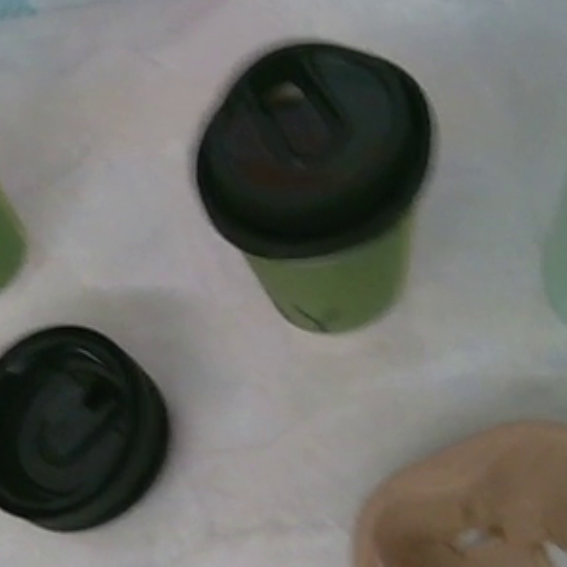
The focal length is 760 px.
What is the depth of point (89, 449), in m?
0.346
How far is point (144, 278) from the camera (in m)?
0.409
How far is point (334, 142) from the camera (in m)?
0.261
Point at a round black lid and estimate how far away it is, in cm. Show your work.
Location: (315, 150)
Edge pixels: (200, 151), (430, 151)
Apparent size = 430 - 200 = 230 px
Physical size ~ 8.1 cm
Distance = focal length * physical size / apparent size = 760 * 8.1 / 230 = 26.8 cm
